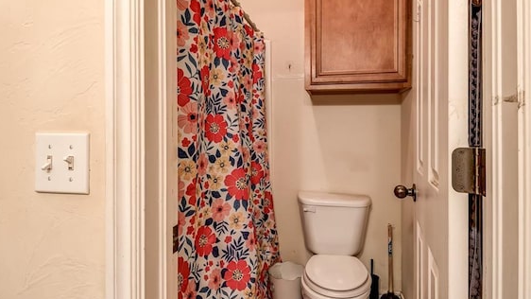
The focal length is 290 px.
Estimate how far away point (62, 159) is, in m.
0.538
